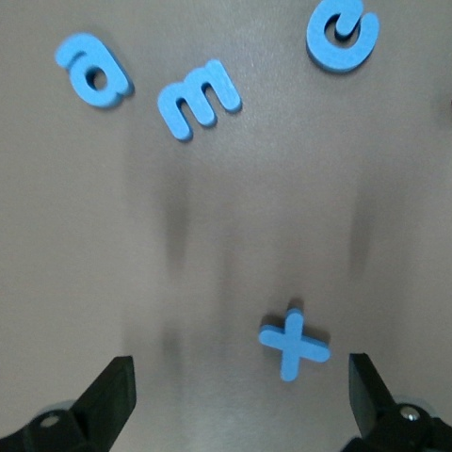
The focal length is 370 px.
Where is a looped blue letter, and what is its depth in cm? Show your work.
Position in the image: (83, 56)
Opposite edges: (72, 84), (114, 57)
Apparent span = √((114 − 72)² + (84 − 57)²) = 50 px
Physical span ≈ 2.4 cm
Distance = focal length × physical span ÷ apparent span = 370 × 2.4 ÷ 50 = 17.8 cm
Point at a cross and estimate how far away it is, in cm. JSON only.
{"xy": [288, 339], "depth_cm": 18.6}
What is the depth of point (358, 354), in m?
0.144
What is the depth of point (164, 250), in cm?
18.7
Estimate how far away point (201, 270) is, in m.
0.188
